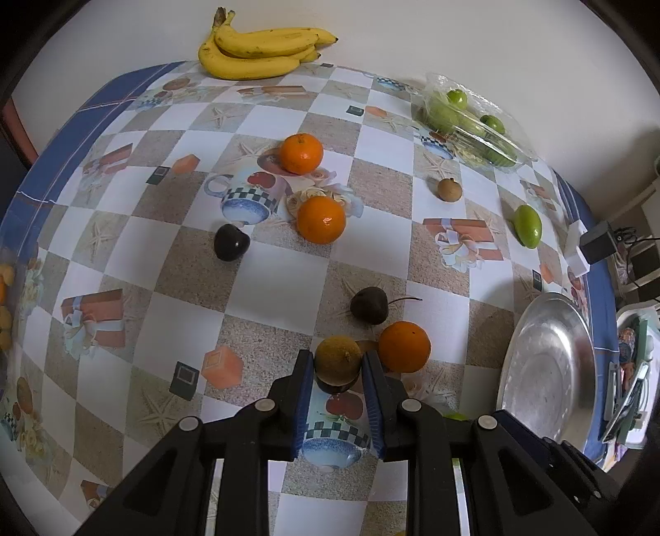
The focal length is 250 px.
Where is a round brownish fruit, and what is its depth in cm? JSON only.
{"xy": [337, 360], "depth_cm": 12.2}
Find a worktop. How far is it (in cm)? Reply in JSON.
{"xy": [264, 289], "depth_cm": 18.4}
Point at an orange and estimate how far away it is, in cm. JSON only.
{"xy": [404, 346], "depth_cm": 16.0}
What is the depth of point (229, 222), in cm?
19.5
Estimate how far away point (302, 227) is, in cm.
18.1
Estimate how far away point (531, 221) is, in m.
0.228
